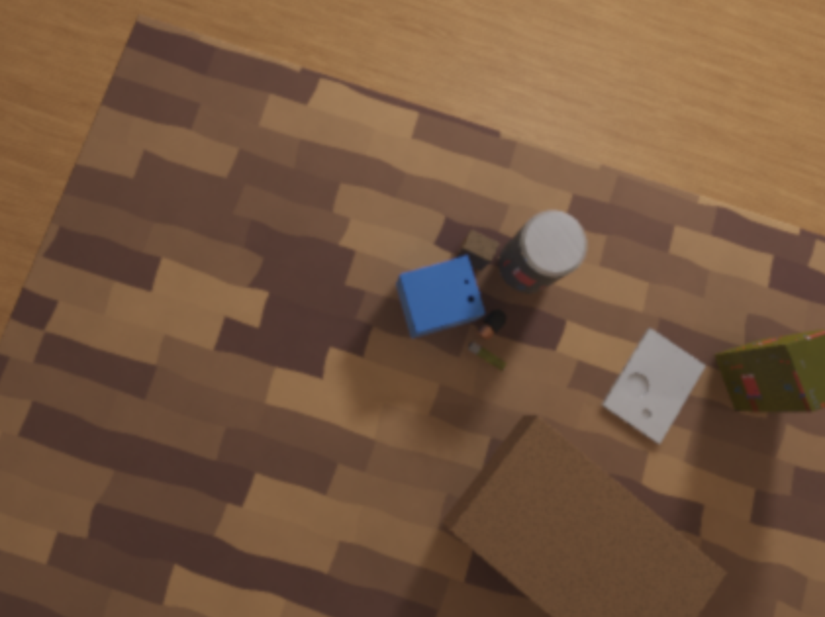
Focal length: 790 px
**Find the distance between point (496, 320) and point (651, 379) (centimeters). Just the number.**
18.2

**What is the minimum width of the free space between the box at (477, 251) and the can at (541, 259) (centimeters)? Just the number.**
1.1

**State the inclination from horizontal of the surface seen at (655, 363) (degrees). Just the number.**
0

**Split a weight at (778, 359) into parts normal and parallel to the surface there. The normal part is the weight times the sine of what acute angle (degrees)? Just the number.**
1

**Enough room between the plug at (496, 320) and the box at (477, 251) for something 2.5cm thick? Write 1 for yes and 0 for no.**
1

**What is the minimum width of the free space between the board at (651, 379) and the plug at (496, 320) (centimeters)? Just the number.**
13.6

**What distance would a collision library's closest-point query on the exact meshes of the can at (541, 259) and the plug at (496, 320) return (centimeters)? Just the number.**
2.9

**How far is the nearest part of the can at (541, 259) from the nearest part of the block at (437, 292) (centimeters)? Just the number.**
4.2

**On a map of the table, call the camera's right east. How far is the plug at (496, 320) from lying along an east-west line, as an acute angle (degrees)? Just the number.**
47

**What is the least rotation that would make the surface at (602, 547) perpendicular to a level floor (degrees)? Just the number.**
90

